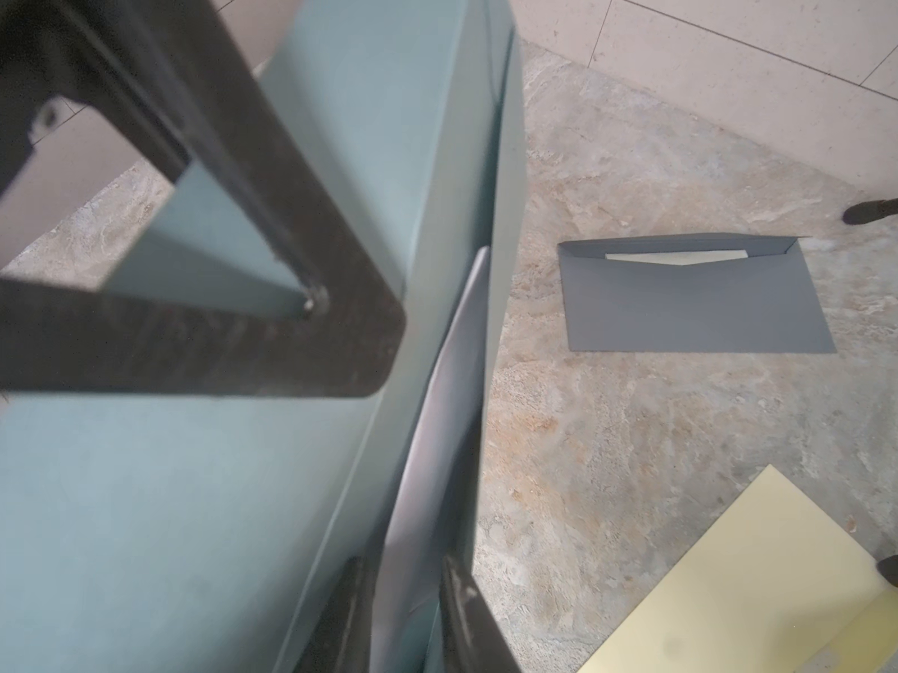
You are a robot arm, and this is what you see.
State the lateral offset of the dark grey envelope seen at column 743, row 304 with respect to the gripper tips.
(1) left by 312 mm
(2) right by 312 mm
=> (2)
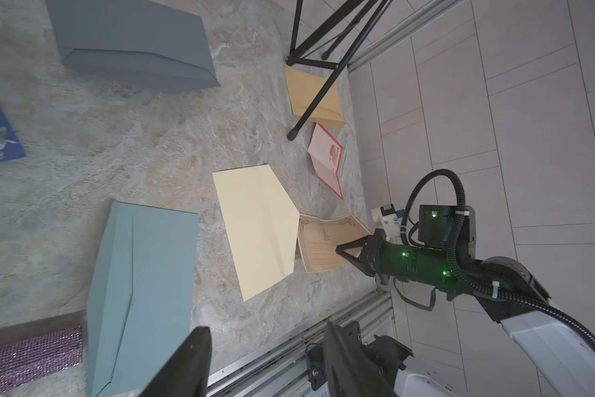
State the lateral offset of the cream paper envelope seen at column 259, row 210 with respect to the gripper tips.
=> Left by 19 mm
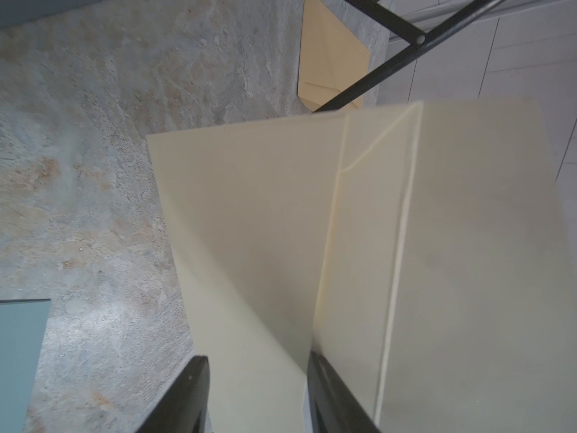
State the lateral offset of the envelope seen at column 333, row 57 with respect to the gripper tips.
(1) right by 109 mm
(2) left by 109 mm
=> (1)
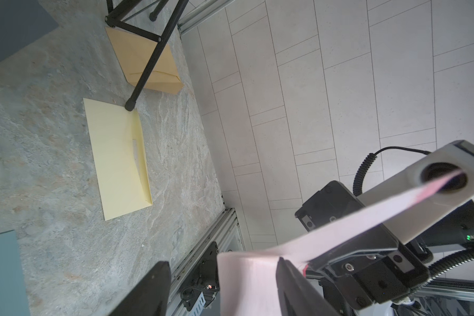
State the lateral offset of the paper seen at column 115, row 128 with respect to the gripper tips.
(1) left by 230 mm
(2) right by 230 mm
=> (1)
